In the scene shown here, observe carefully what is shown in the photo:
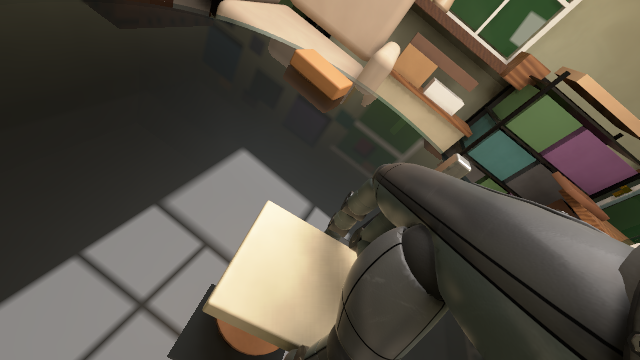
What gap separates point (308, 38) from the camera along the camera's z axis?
1.48 meters

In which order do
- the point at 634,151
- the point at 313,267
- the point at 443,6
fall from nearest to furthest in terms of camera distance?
the point at 313,267 < the point at 443,6 < the point at 634,151

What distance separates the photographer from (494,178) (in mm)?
2310

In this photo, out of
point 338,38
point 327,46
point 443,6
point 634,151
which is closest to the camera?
point 327,46

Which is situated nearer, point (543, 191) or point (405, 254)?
point (405, 254)

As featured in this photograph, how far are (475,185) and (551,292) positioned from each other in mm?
52

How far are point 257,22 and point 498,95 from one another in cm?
243.7

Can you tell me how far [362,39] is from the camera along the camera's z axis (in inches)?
65.02

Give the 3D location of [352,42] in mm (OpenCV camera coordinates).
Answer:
(234, -990, 1684)

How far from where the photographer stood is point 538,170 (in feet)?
7.09

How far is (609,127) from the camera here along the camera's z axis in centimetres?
243.5

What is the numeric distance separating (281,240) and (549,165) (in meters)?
2.83

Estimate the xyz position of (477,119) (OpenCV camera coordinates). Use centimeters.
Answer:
(172.8, -66.4, 256.6)

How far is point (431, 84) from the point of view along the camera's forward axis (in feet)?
7.58

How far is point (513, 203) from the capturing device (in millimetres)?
70

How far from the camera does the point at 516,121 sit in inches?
79.19

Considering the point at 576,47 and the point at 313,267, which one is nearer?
the point at 313,267

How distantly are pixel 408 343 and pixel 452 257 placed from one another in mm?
40

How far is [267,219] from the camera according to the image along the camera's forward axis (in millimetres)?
190

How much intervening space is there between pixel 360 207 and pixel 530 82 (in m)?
2.90

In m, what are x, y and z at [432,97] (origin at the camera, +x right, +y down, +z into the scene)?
(1.140, -0.836, 2.369)

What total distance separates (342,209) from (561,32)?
3.30 meters

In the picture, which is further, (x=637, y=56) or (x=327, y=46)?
(x=637, y=56)
